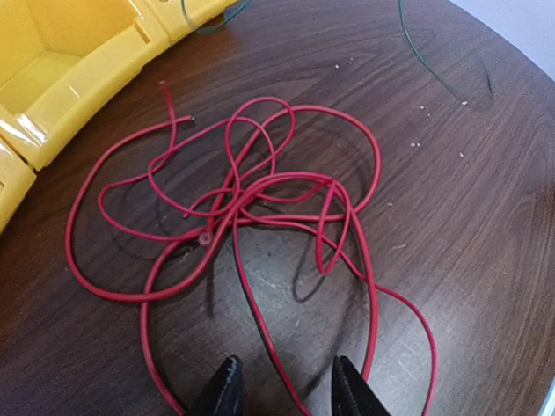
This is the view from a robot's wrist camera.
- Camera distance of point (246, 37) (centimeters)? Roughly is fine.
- Roughly 23 cm.
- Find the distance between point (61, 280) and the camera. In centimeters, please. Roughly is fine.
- Maybe 12 cm.
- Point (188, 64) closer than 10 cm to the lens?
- no
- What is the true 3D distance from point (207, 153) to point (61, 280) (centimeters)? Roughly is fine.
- roughly 10 cm
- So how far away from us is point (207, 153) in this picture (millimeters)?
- It's 161 mm away.
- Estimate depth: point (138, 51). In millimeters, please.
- Depth: 151 mm.
